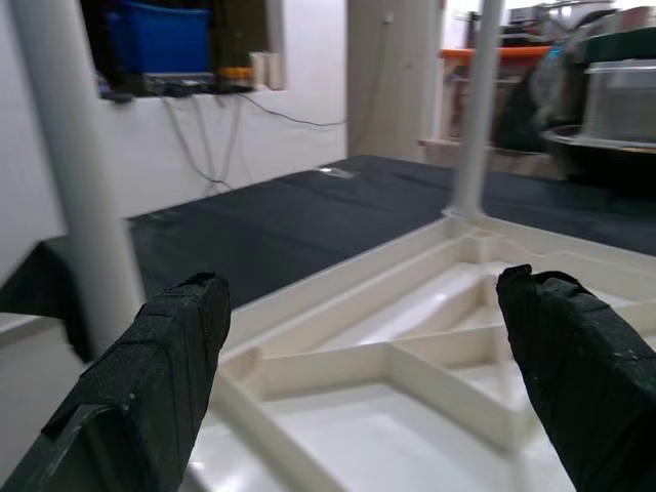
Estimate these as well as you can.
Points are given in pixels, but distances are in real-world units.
Going straight from the point at (554,429) to the point at (556,382) covers 1.0 cm.
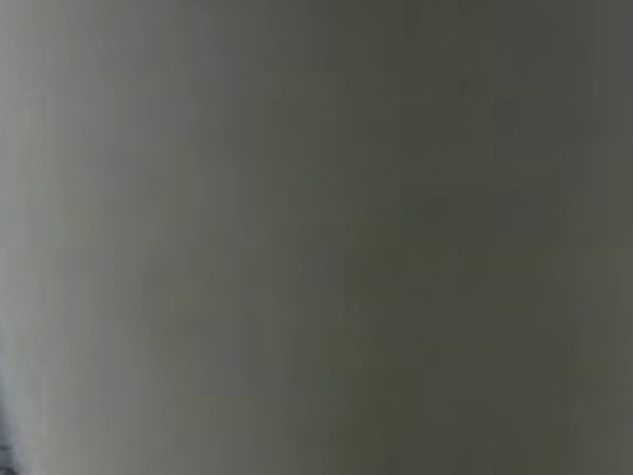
Going straight from the point at (229,150) to the point at (564,385) covers 2.4 cm.
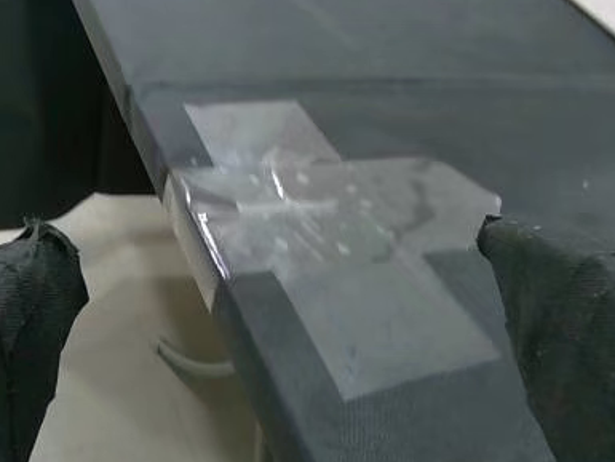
Going straight from the point at (518,347) to the point at (195,27) covers 29.7 cm.
